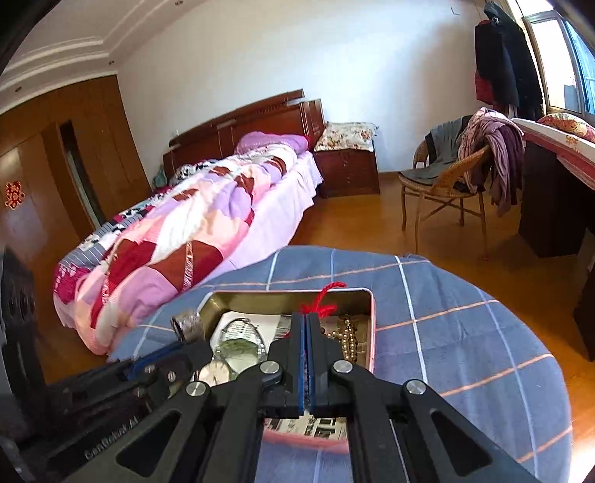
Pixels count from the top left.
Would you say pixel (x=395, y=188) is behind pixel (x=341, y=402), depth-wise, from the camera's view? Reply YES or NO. YES.
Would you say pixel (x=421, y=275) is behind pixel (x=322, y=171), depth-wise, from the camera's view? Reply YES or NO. NO.
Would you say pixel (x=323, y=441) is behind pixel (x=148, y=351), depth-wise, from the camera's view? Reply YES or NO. NO.
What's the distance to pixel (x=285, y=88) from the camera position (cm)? 199.1 cm.
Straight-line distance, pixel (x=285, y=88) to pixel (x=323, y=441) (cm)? 250.5 cm.
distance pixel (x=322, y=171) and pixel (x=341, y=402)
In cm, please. 205.4 cm.
